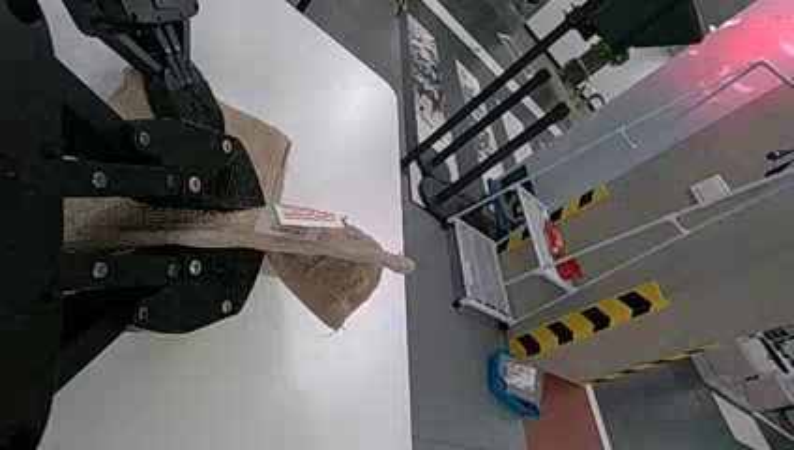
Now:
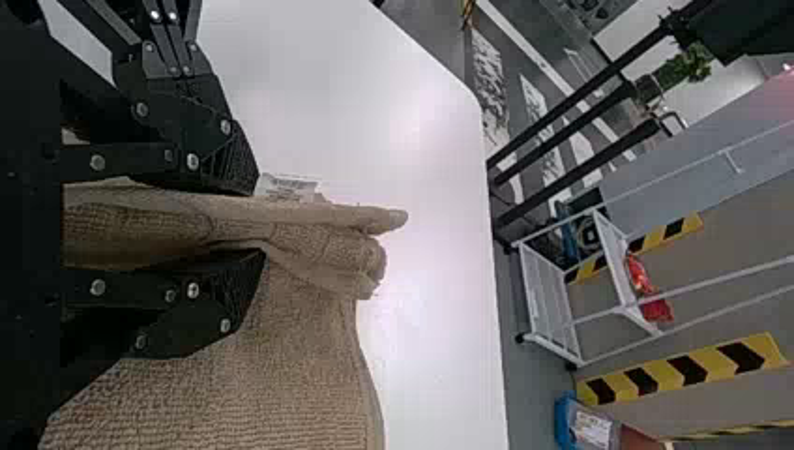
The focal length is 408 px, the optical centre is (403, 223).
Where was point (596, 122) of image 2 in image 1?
[525, 101]
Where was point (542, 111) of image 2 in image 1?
[475, 93]
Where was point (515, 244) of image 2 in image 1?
[451, 220]
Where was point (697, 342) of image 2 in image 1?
[602, 294]
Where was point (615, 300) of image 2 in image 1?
[535, 263]
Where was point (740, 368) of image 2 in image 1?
[634, 312]
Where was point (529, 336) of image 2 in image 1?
[464, 301]
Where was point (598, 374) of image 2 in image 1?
[526, 330]
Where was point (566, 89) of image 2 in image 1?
[498, 71]
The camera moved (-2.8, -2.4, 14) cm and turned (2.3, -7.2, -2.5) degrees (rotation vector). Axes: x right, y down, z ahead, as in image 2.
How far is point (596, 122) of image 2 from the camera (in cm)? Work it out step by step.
Same point in image 1: (525, 101)
Lens distortion: small
Without the rotation = (525, 101) rotated by (-2.3, 7.2, 2.5) degrees = (587, 120)
Parallax in x = 587 - 596 = -9 px, too small to triangulate
Estimated depth ≈ 556.9 cm
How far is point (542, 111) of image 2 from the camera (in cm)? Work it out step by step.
Same point in image 1: (475, 93)
Lens distortion: small
Without the rotation = (475, 93) rotated by (-2.3, 7.2, 2.5) degrees = (534, 111)
Parallax in x = 534 - 542 = -8 px, too small to triangulate
Estimated depth ≈ 410.1 cm
